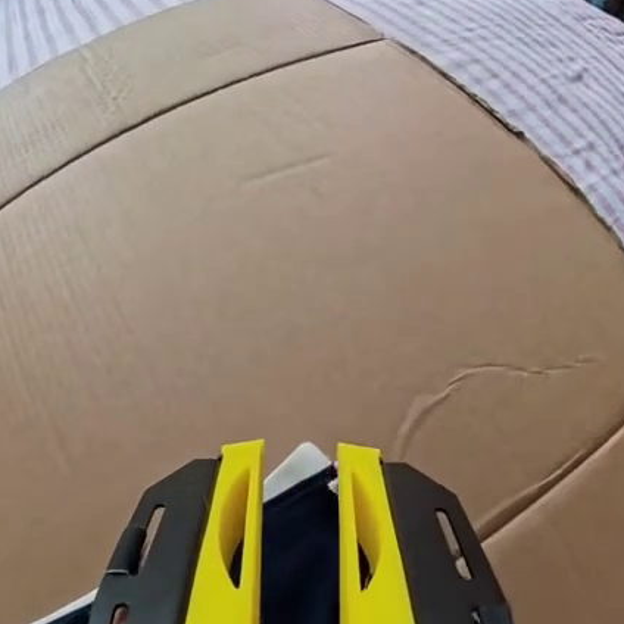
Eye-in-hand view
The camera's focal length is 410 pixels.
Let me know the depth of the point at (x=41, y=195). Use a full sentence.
The estimated depth of the point at (x=41, y=195) from the camera is 517 mm.
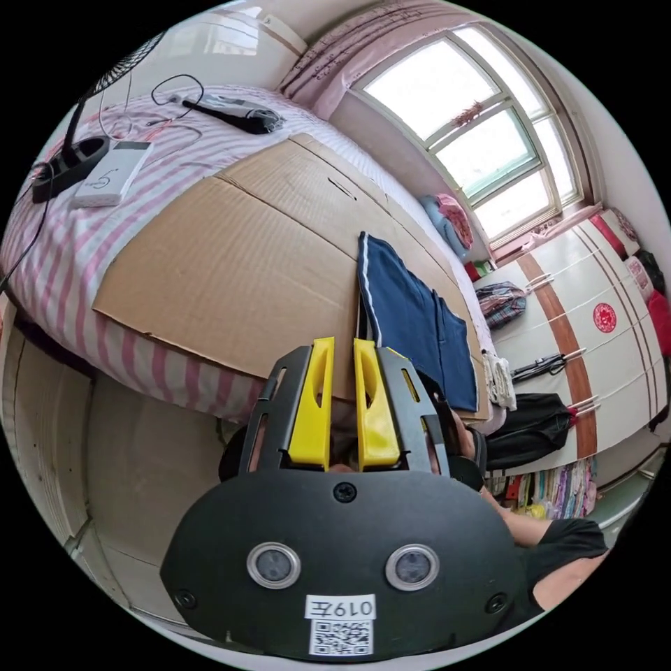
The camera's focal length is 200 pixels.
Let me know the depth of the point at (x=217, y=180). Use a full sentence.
The estimated depth of the point at (x=217, y=180) from the camera is 319 mm.
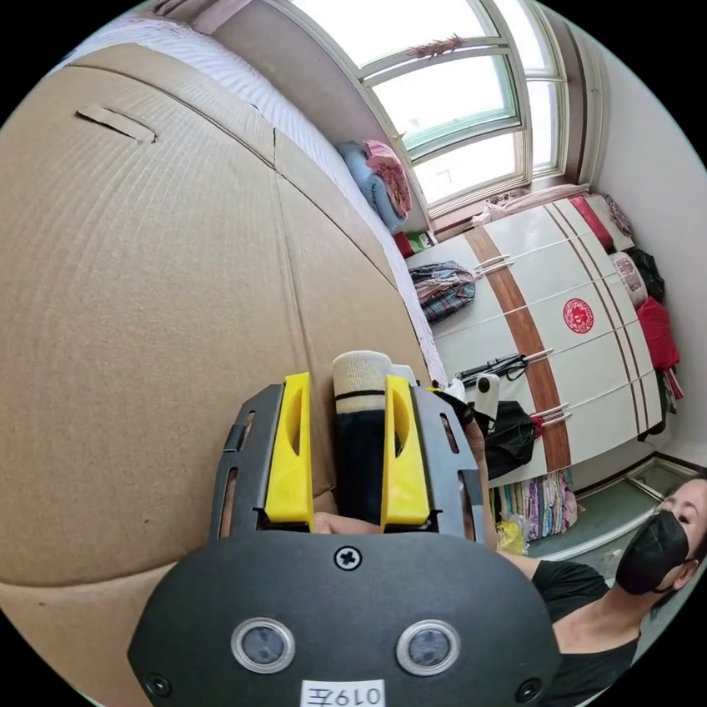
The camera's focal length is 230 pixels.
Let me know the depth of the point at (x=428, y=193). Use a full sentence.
The estimated depth of the point at (x=428, y=193) from the camera is 3251 mm.
